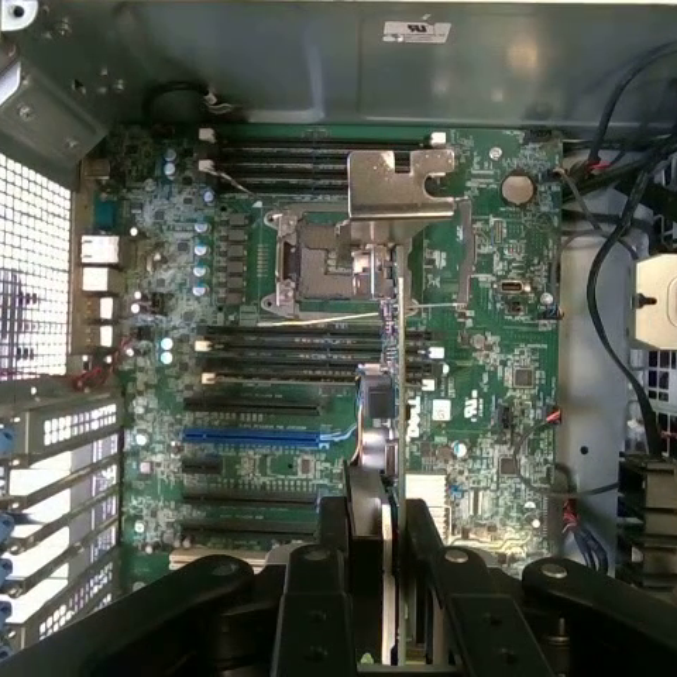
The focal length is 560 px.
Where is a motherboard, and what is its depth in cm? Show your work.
Location: (250, 325)
Edge pixels: (119, 357), (556, 346)
Size in pixels = sqrt((556 - 119)**2 + (357 - 346)**2) = 437 px
True size ~ 28.6 cm
Depth = focal length * true size / size in pixels = 560 * 28.6 / 437 = 36.6 cm
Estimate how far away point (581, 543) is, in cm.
35.1
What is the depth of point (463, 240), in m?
0.353
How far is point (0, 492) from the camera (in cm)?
26.1
